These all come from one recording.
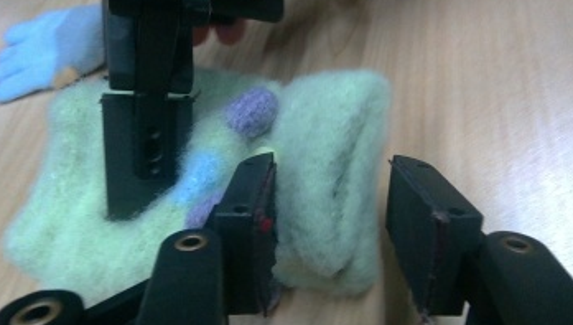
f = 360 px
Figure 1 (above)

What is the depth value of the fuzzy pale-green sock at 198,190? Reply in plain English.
About 10.2 cm from the camera.
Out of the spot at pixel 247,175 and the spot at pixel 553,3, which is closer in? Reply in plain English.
The spot at pixel 247,175 is in front.
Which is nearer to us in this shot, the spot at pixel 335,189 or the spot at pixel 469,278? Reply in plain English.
The spot at pixel 469,278, by the look of it.
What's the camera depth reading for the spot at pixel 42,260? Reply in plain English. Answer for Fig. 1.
Depth: 11.8 cm.
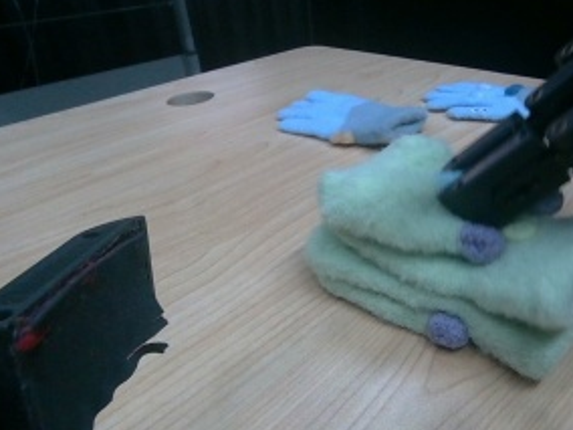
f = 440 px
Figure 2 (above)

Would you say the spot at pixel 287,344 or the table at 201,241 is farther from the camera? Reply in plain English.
The table at 201,241 lies farther out.
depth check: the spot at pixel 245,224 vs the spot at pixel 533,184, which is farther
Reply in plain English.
The spot at pixel 245,224 is deeper.
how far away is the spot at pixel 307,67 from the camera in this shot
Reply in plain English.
Somewhere near 54.1 cm.
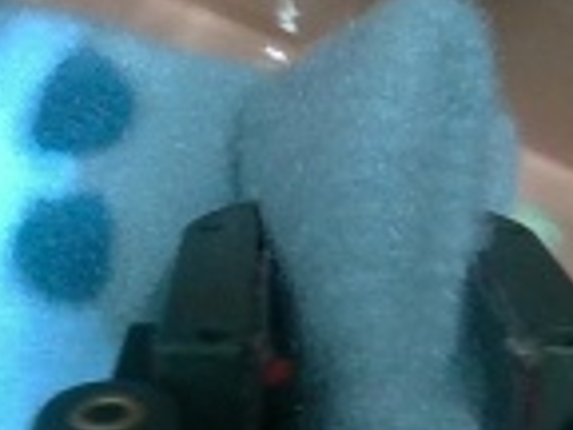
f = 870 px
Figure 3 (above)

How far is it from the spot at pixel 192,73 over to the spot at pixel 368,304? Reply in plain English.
They're about 3.7 cm apart.
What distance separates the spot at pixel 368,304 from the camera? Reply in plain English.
8.4 cm or so.
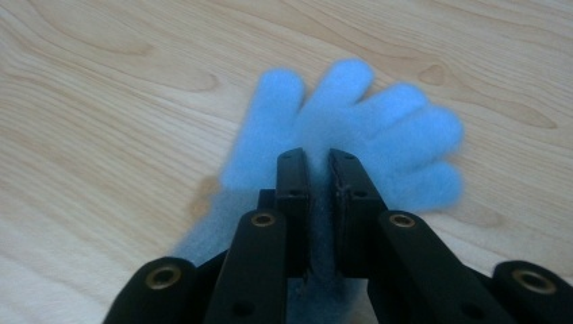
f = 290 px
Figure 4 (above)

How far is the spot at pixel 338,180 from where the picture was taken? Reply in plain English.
8.6 cm, roughly.
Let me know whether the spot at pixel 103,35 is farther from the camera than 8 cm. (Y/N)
Y
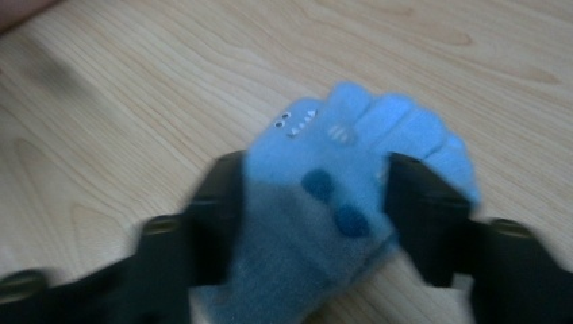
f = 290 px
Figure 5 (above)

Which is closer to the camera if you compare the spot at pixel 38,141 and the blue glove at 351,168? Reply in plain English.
The blue glove at 351,168 is nearer the lens.
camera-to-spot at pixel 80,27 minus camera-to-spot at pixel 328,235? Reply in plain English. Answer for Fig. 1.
Roughly 13.6 cm farther from the camera.
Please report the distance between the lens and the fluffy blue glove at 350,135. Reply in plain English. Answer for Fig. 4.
Its depth is about 11.0 cm.
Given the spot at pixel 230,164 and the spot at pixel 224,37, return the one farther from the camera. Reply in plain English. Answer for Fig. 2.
the spot at pixel 224,37
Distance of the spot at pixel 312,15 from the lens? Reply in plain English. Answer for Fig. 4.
16.1 cm, roughly.
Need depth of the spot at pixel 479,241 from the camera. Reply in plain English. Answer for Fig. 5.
Somewhere near 6.6 cm.
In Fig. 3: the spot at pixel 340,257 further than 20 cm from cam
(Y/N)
N
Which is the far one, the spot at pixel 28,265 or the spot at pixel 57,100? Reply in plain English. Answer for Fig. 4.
Farther: the spot at pixel 57,100
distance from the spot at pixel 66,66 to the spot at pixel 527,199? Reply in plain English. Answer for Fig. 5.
Approximately 27.0 cm.
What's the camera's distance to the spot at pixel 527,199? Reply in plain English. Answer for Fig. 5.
It's about 13.6 cm away.
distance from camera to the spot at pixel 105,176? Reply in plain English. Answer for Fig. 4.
About 11.9 cm from the camera.
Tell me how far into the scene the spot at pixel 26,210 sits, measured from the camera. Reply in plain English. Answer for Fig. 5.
It's 14.5 cm away.
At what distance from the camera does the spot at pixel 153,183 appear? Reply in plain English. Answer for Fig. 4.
11.8 cm.
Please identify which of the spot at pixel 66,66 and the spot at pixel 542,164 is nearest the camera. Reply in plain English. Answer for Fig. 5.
The spot at pixel 542,164 is closer to the camera.
